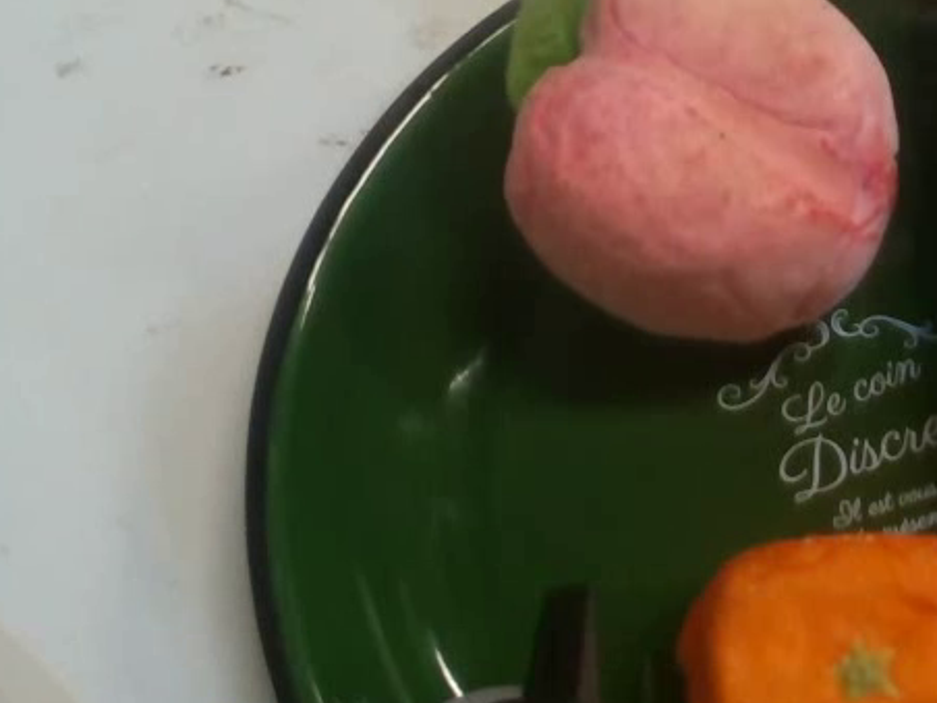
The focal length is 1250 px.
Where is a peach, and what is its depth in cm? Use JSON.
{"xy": [701, 171], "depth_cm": 20.7}
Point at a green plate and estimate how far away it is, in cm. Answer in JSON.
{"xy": [471, 444], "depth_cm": 25.0}
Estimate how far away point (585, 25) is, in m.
0.219
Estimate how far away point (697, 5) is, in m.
0.213
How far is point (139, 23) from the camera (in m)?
0.288
